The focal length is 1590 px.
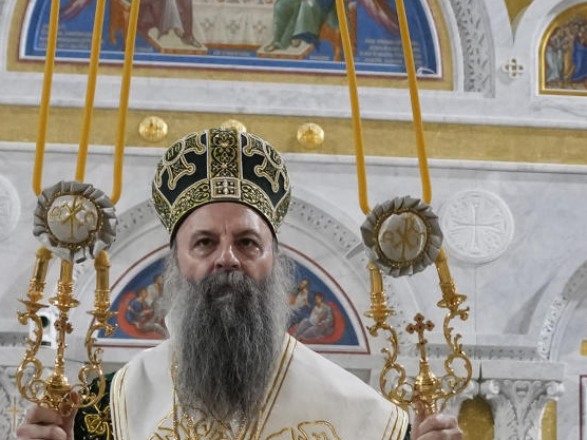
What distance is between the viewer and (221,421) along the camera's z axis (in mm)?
4170

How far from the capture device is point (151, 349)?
4449mm

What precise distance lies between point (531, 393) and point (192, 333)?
22.4ft

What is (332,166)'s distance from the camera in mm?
10907

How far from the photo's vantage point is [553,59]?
1133 cm

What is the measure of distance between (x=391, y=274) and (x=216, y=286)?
577 mm

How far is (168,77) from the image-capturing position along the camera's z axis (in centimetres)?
1097

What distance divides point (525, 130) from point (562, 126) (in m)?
0.26

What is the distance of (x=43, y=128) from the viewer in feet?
11.9

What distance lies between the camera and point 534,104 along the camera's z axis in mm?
11107

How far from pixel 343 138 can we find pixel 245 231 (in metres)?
6.85

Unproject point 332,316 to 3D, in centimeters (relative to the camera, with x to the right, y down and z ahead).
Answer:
(26, 66, 1090)

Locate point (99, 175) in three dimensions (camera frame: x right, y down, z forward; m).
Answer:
(-1.31, -0.30, 10.68)

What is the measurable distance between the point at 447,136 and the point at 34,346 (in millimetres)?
7894

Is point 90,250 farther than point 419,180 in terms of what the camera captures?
No

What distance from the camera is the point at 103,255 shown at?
3.64 metres

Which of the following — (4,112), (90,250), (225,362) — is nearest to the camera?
(90,250)

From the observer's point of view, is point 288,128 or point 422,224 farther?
point 288,128

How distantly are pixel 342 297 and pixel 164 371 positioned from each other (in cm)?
663

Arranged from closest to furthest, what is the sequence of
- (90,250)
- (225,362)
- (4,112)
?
(90,250)
(225,362)
(4,112)

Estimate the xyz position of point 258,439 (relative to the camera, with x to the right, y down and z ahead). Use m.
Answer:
(-0.09, 0.58, 4.18)

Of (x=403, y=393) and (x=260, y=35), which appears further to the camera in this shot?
(x=260, y=35)

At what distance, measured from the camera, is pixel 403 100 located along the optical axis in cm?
1103
